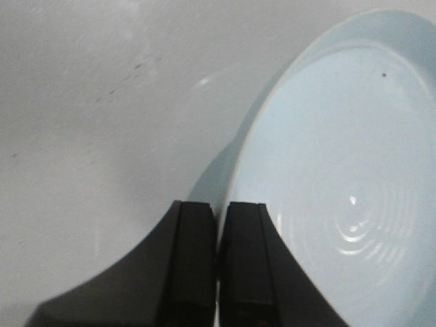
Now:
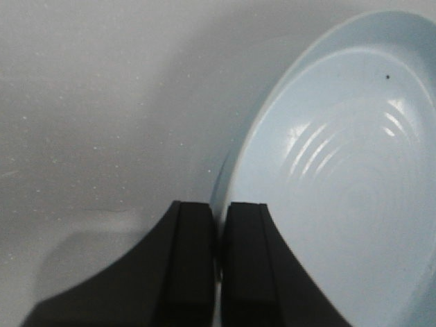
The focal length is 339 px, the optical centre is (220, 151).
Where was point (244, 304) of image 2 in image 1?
on the gripper
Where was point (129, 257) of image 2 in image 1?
on the gripper
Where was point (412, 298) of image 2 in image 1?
out of view
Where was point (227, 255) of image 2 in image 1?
on the gripper
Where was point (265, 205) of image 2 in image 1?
moved
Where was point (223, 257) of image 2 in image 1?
on the gripper
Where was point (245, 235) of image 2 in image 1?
on the gripper
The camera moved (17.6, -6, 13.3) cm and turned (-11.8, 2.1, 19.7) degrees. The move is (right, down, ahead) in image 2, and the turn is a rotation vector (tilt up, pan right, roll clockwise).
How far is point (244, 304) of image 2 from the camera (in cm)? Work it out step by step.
Match in image 1: it moves with the camera, so can't triangulate
Depth ≈ 7.2 cm
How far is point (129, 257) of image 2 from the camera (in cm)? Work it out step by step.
Match in image 1: it moves with the camera, so can't triangulate
Depth ≈ 8.1 cm
